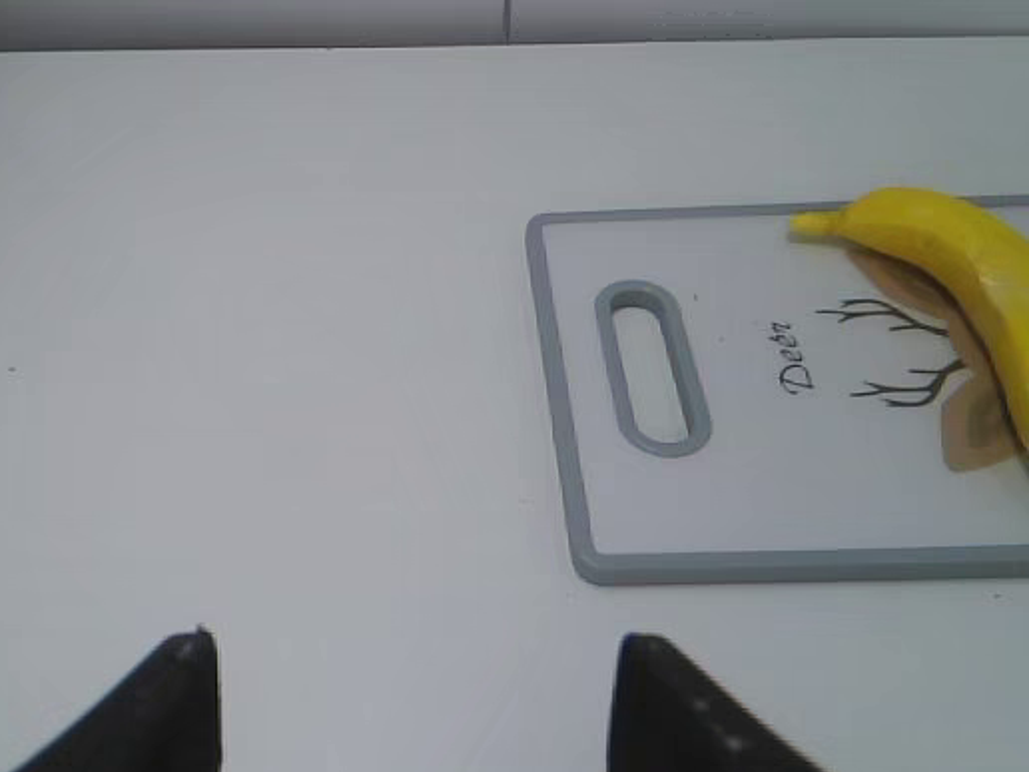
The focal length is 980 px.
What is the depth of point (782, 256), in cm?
50.6
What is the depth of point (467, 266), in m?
0.517
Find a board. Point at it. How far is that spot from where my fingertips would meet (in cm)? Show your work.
Where the fingertips would meet: at (414, 715), depth ≈ 12.0 cm
Board: at (796, 467), depth ≈ 41.6 cm
Ahead = object depth - fingertip depth = 41.6 - 12.0 = 29.6 cm
Right of the fingertips ≈ 16.7 cm
Down from the fingertips ≈ -2.5 cm
Total distance = sqrt(ahead^2 + right^2 + down^2) = sqrt(29.6^2 + 16.7^2 + (-2.5)^2) = 34.1 cm
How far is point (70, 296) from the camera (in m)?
0.509
